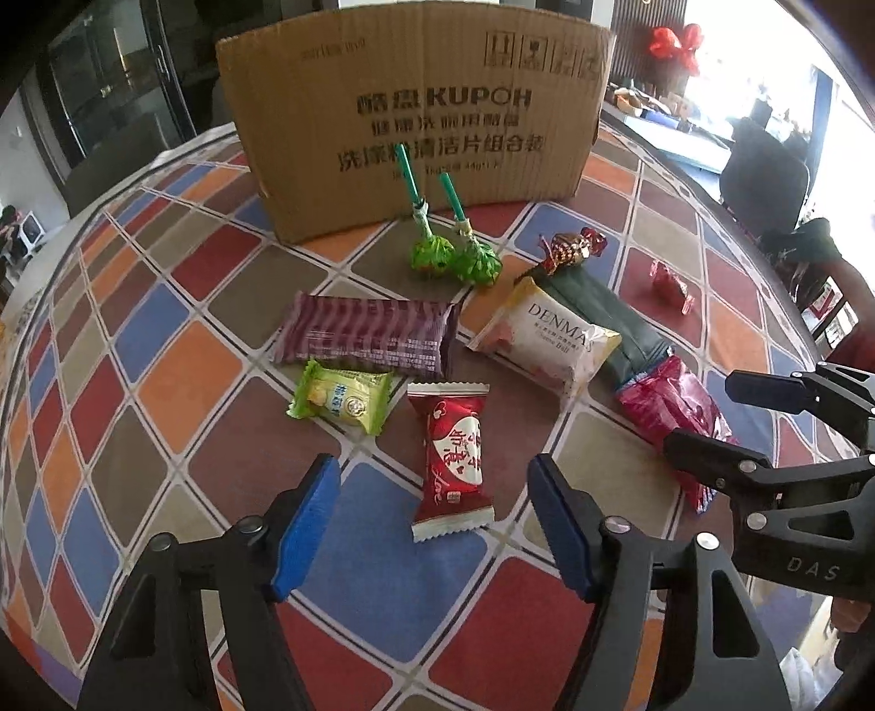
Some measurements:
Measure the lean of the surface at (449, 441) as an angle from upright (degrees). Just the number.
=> 87
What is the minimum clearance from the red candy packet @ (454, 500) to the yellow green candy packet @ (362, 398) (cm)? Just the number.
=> 1.2
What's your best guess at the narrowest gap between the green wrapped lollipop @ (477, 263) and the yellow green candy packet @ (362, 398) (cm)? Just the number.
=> 6.5
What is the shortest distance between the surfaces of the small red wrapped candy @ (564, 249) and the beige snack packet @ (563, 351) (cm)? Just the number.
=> 1.2
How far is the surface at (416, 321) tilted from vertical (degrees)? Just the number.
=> 86
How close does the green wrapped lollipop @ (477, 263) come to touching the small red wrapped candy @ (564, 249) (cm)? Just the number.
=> 2.1
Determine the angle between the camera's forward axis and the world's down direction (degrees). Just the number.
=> 31
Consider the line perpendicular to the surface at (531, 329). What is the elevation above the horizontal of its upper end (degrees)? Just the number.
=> 70
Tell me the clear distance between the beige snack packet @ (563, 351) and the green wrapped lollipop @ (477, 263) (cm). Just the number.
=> 1.4
